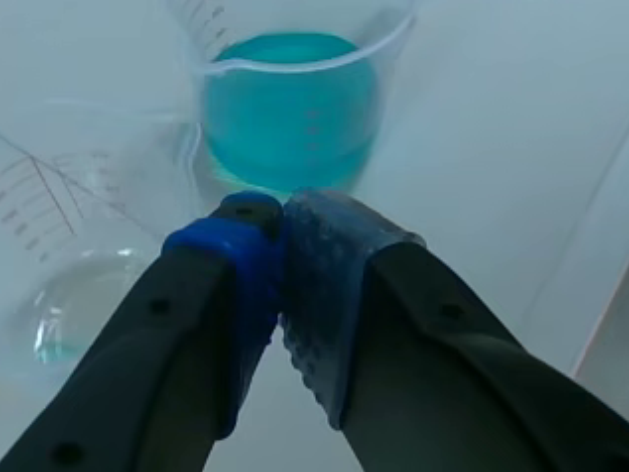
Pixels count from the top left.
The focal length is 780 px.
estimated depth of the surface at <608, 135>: 13.8 in
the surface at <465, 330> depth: 3.6 in
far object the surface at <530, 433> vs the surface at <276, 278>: the surface at <276, 278>
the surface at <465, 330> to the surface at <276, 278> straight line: 1.6 in
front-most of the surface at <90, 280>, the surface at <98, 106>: the surface at <90, 280>
